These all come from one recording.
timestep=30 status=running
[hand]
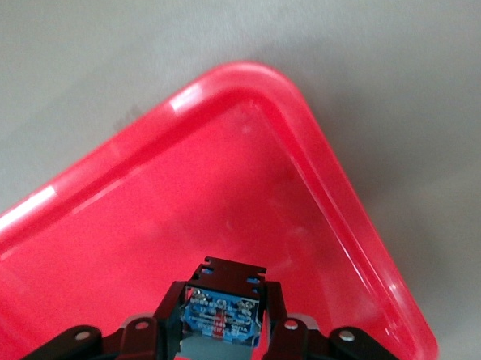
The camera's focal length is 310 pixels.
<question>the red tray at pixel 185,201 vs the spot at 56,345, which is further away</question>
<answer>the red tray at pixel 185,201</answer>
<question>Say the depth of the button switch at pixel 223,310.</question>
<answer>13.6cm</answer>
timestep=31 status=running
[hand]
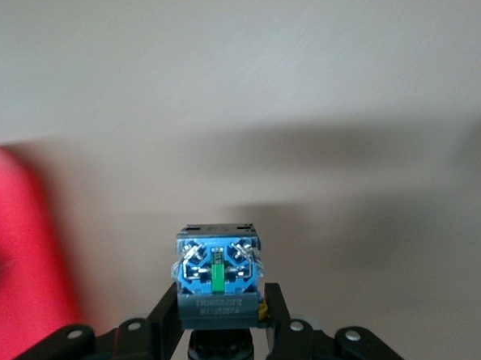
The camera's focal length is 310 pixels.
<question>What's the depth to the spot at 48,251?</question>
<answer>23.1cm</answer>
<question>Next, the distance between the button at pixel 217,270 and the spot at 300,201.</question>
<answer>9.1cm</answer>
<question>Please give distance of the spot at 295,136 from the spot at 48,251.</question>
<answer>19.6cm</answer>
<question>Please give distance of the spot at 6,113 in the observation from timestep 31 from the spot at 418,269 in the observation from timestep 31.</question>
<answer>30.5cm</answer>
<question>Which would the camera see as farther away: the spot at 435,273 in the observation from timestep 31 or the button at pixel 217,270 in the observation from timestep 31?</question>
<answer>the spot at 435,273 in the observation from timestep 31</answer>
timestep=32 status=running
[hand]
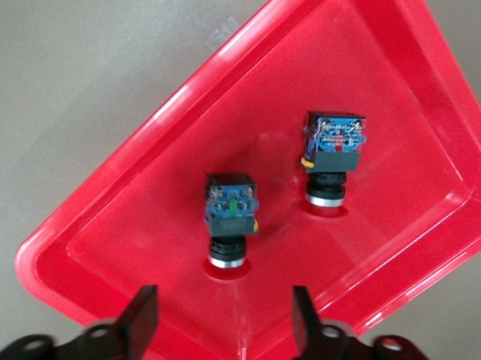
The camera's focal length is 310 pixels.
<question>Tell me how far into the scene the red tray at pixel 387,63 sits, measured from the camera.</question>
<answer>22.3cm</answer>
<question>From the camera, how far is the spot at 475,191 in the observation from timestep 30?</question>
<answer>20.7cm</answer>
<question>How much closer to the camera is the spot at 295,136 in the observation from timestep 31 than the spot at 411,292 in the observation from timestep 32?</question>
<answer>8.9cm</answer>
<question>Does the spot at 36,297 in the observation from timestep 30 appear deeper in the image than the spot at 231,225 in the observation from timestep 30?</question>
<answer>yep</answer>
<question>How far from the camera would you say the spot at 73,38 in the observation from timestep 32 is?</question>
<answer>20.0cm</answer>
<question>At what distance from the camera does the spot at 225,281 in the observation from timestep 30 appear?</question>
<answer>14.5cm</answer>
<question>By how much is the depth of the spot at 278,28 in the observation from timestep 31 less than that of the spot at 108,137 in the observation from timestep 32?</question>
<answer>4.6cm</answer>
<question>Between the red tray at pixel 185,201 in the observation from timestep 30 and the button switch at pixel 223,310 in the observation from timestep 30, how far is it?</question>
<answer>9.6cm</answer>
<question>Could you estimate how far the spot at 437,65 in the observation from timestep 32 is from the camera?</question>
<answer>20.2cm</answer>
